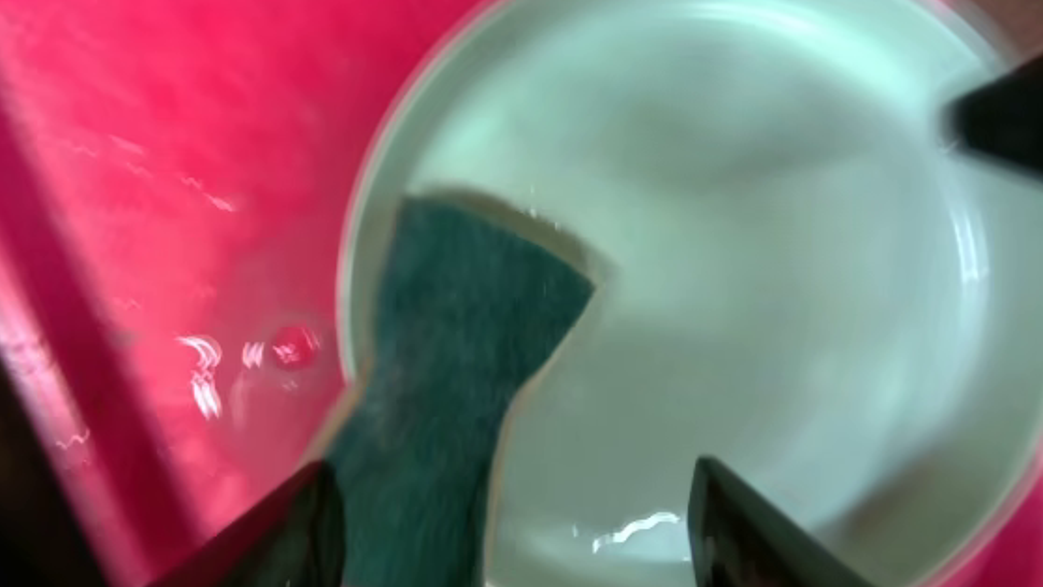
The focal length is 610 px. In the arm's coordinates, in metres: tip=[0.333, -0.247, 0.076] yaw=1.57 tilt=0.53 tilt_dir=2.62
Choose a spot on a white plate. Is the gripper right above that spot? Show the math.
White plate: at (692, 94)
Going straight down, the gripper lands at: (447, 408)
Gap right in the picture ≈ 0.068 m
Gap up in the picture ≈ 0.086 m
Picture right, in the arm's axes = (cos(yaw), sin(yaw)) = (cos(1.57), sin(1.57)) = (0.001, 1.000)
Picture up, in the arm's axes = (-sin(yaw), cos(yaw)) = (-1.000, 0.001)
Move = gap right × picture right + gap up × picture up = 0.068 × (0.001, 1.000) + 0.086 × (-1.000, 0.001) = (-0.086, 0.068) m
Target = tip + move = (0.333, -0.247) + (-0.086, 0.068) = (0.247, -0.179) m
Distance to move = √((-0.086)² + 0.068²) = 0.110 m
Lined up (within 0.02 m)? 0.110 ≥ 0.02, so no
